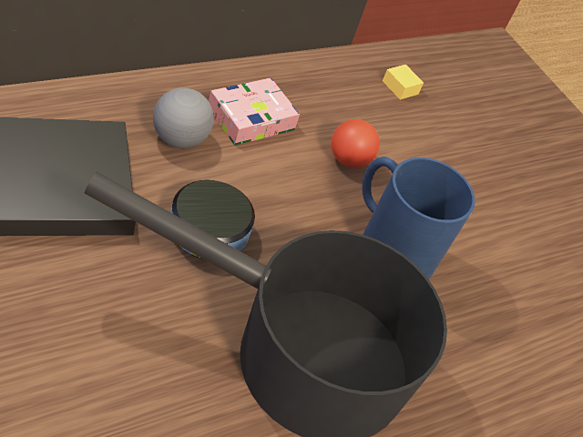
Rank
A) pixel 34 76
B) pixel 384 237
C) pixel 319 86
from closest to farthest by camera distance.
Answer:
pixel 384 237 → pixel 319 86 → pixel 34 76

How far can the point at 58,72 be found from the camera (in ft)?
4.42

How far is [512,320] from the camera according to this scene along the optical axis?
2.808 ft

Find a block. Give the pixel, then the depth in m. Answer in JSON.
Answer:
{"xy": [403, 82], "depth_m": 1.049}

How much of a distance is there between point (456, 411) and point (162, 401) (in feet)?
0.92

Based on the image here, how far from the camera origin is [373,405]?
0.66m

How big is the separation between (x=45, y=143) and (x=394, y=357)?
415mm

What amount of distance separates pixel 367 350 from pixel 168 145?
322 millimetres

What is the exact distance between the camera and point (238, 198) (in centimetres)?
82.5

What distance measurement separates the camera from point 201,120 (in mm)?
860

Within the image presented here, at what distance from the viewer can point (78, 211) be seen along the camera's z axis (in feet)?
2.54

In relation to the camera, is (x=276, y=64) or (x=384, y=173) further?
(x=276, y=64)

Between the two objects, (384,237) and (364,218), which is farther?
(364,218)

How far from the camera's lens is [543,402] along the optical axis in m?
0.80

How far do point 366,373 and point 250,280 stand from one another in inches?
6.18

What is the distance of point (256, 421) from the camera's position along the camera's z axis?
70.5 centimetres

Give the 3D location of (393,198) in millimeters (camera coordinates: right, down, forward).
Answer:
(100, -20, 785)

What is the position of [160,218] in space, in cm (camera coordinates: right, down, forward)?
(-11.1, 0.0, 68.2)
